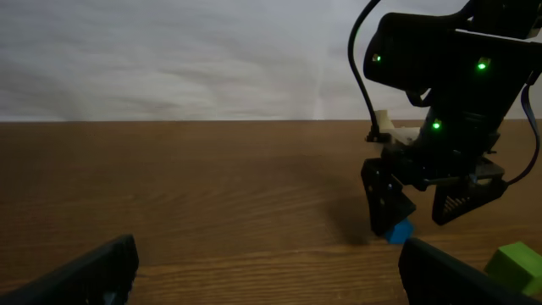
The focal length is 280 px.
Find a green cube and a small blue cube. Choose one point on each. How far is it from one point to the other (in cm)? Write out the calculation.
Green cube: pixel (512, 269), depth ≈ 21.7 cm
Small blue cube: pixel (400, 233), depth ≈ 33.6 cm
Difference in the image plane ≈ 3.2 cm
Depth difference = 33.6 − 21.7 = 11.9 cm
Total distance = √(difference in the image plane² + depth difference²) = √(3.2² + 11.9²) = 12.3 cm
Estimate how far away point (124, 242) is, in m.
0.091
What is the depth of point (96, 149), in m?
0.485
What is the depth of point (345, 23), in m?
0.577
